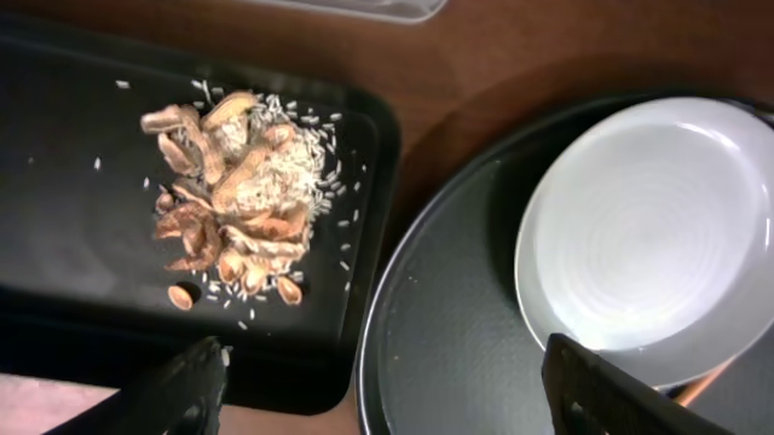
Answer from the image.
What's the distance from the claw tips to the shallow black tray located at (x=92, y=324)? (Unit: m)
0.249
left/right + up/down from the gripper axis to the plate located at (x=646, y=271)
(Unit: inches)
7.0 to the right / 3.1 down
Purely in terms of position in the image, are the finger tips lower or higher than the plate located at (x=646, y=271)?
lower
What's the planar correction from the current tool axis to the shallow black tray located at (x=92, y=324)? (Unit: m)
0.191 to the left / 0.100 down
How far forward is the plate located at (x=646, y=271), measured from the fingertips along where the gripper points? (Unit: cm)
15.4
